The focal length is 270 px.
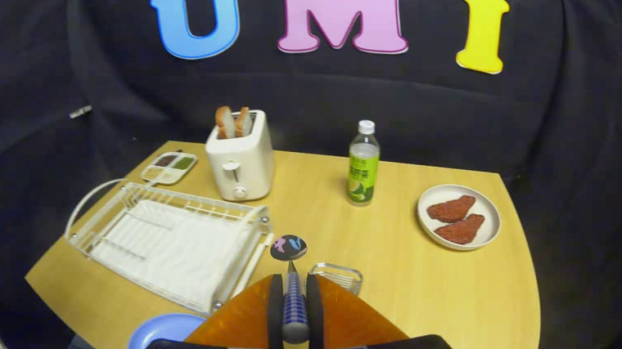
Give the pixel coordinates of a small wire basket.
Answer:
(335, 272)

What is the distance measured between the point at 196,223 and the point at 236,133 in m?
0.244

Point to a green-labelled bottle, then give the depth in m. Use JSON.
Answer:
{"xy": [363, 166], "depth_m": 0.516}

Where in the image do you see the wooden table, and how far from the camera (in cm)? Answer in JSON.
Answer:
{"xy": [422, 292], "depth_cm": 38.7}

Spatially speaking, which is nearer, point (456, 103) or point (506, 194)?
point (506, 194)

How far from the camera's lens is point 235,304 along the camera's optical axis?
10.4 cm

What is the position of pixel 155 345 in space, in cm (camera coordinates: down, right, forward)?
(6.4, -4.9, 5.8)

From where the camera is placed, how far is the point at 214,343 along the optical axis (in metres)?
0.071

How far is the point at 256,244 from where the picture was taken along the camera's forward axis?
50.0 cm

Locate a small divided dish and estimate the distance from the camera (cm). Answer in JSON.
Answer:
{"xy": [169, 167], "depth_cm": 71.2}

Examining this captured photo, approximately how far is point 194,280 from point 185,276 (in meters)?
0.022

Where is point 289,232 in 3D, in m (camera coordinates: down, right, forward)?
(0.136, -0.043, 0.533)

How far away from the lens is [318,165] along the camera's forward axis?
73.2 centimetres

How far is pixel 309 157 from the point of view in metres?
0.768

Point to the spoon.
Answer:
[292,276]

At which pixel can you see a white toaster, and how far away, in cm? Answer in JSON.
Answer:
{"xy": [241, 163], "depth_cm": 54.2}

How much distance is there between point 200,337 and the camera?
2.87 inches

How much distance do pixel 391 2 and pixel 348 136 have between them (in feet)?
1.529

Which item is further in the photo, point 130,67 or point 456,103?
point 130,67

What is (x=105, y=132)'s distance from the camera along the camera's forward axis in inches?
33.87

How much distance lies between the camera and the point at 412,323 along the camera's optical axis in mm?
339

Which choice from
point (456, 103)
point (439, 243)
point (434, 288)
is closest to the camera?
point (434, 288)

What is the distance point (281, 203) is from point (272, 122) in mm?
336
